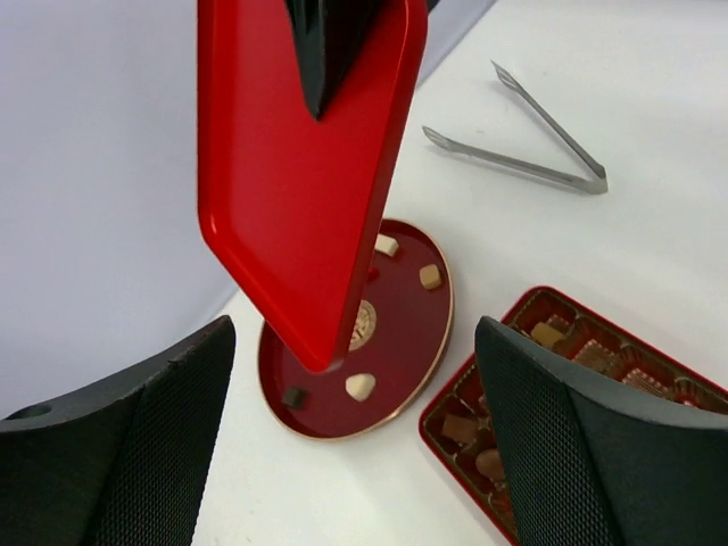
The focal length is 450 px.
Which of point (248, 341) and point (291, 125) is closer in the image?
point (291, 125)

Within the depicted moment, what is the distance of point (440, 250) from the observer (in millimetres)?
529

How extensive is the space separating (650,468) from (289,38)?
0.752 ft

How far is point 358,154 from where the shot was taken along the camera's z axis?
7.62 inches

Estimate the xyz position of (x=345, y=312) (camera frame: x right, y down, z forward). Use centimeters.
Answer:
(-1.0, 1.8, 21.8)

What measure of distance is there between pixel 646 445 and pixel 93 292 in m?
0.78

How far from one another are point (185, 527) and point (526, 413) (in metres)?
0.09

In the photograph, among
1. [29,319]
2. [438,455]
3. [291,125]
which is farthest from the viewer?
[29,319]

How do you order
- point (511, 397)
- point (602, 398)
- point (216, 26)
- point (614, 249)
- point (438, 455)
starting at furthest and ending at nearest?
point (614, 249)
point (438, 455)
point (216, 26)
point (511, 397)
point (602, 398)

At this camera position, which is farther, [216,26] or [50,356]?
[50,356]

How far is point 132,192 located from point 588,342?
2.016ft

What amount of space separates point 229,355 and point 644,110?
1.771ft

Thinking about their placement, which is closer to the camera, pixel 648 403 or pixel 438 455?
pixel 648 403

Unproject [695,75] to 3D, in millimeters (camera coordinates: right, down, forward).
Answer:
(357, -216, 478)

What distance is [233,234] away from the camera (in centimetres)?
32.5

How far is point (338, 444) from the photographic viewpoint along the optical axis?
518mm

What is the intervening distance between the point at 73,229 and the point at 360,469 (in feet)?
1.68

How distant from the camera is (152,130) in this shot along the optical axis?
61.1 centimetres

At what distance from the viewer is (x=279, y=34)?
22.8 centimetres

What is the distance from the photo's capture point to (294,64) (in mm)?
224

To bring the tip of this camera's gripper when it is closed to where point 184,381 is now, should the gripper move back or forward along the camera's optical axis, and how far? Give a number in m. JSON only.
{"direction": "back", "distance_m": 0.042}

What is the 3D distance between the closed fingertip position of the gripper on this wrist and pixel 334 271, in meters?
0.08

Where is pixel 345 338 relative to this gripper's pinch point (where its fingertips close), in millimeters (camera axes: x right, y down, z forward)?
(-7, 14, 79)

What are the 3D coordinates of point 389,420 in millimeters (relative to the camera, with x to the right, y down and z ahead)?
(26, 153, 472)

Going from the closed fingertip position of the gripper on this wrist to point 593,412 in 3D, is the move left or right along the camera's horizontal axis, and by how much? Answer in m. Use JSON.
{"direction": "right", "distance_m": 0.043}

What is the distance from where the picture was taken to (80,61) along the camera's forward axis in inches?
21.08

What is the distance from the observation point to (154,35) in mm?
558
